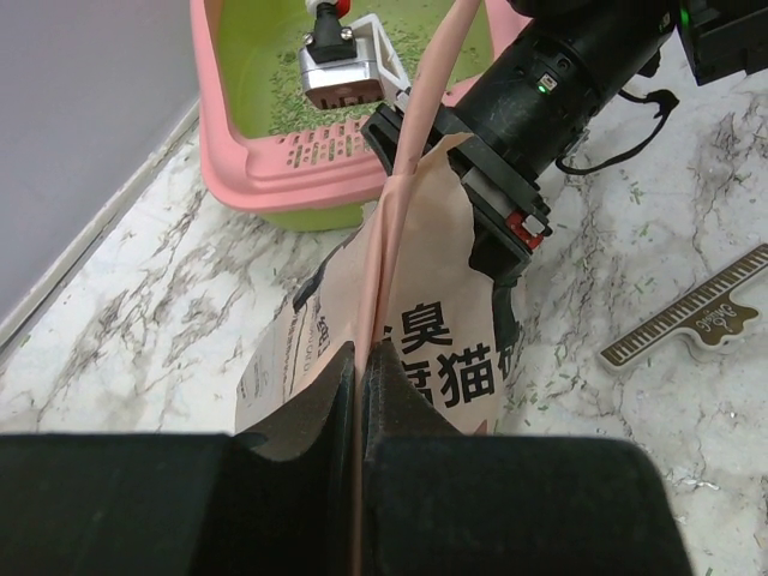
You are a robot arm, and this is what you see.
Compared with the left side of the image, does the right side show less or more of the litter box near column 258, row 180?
less
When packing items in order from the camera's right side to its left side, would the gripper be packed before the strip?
no
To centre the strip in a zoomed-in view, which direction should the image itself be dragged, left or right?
left
